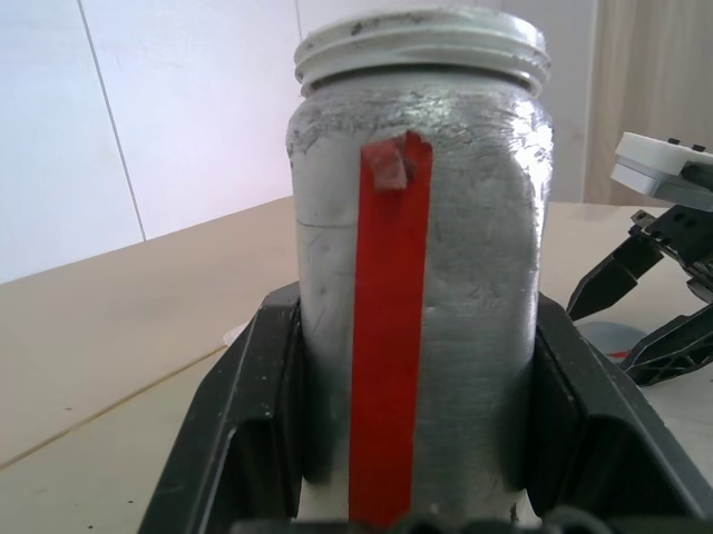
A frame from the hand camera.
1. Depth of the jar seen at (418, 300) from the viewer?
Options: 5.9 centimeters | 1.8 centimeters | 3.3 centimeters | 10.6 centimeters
5.9 centimeters
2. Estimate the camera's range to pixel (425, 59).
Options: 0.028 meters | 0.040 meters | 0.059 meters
0.059 meters
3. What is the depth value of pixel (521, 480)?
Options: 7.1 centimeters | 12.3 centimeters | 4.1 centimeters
7.1 centimeters
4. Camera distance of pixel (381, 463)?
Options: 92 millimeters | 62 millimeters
62 millimeters
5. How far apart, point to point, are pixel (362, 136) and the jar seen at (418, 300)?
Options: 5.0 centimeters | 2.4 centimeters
2.4 centimeters
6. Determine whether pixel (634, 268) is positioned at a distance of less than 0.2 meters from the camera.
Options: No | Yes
No
